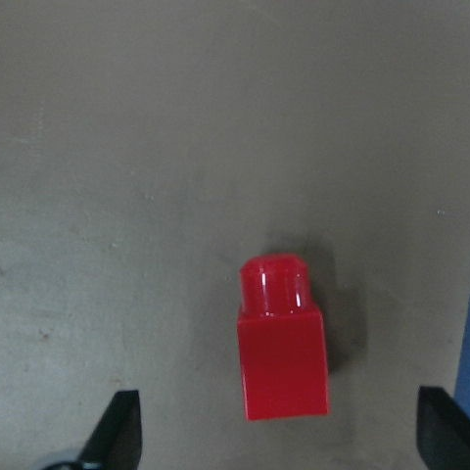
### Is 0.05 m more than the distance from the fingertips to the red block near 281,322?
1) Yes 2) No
1) Yes

